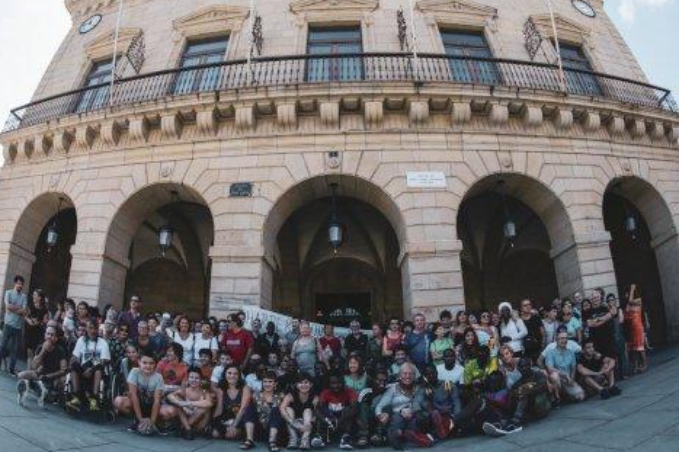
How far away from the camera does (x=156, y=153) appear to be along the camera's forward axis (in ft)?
35.0

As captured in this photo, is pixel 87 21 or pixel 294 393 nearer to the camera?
pixel 294 393

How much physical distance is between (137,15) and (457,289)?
13.9m

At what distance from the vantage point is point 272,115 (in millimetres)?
10405

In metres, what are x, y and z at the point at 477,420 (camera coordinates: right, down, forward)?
(1.85, 2.60, 5.57)

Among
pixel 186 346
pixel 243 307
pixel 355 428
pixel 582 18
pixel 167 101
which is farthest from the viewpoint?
pixel 582 18

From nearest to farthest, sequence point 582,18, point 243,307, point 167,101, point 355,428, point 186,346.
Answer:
point 355,428 < point 186,346 < point 243,307 < point 167,101 < point 582,18

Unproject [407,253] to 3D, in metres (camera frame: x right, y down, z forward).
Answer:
(1.56, 0.62, 9.38)

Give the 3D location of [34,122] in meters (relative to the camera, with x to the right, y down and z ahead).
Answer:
(-9.06, -3.07, 12.29)

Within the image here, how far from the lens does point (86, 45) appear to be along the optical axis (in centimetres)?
1401

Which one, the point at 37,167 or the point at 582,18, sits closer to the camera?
the point at 37,167

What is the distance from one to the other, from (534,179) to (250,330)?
25.1 ft

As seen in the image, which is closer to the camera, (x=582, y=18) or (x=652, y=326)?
(x=652, y=326)

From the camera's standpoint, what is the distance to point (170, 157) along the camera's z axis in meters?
10.6

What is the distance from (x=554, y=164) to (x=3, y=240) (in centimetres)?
1484

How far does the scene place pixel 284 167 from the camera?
10069 mm

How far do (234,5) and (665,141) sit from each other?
13.7 m

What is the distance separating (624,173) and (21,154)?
1677 centimetres

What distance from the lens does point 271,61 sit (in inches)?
439

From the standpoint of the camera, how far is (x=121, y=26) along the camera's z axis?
1401cm

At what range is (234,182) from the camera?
1010cm

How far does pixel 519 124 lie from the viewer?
10671mm

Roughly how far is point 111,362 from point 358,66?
9155 millimetres
